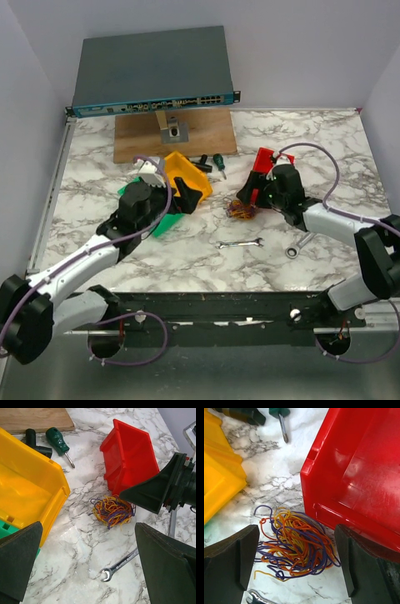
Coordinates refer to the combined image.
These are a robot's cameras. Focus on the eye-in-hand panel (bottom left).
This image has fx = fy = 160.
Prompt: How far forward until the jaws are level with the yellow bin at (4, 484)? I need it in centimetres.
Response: 13cm

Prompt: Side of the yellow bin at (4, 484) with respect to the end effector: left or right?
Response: left

